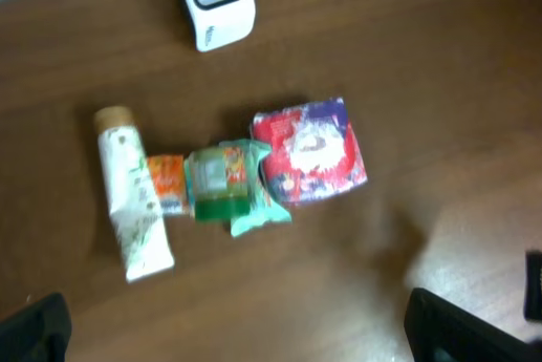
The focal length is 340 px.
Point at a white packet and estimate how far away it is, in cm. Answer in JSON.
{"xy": [135, 210], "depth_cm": 41.5}
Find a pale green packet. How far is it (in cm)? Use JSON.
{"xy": [267, 211], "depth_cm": 43.7}
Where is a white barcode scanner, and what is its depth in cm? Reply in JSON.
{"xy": [223, 17], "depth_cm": 44.3}
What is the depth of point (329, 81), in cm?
52.4
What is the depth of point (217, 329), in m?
0.450
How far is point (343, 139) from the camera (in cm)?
44.8
